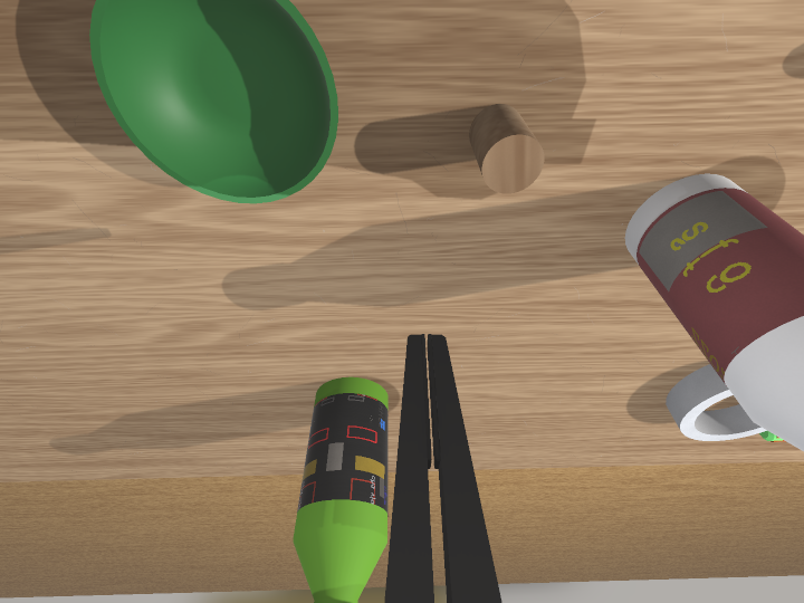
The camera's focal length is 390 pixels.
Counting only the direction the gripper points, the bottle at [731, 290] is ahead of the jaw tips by three centimetres.
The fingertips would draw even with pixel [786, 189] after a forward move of eleven centimetres.
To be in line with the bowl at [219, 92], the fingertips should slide nine centimetres to the left.
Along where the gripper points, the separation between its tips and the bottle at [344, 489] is two centimetres.
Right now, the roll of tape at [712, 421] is thirty-seven centimetres from the gripper tips.
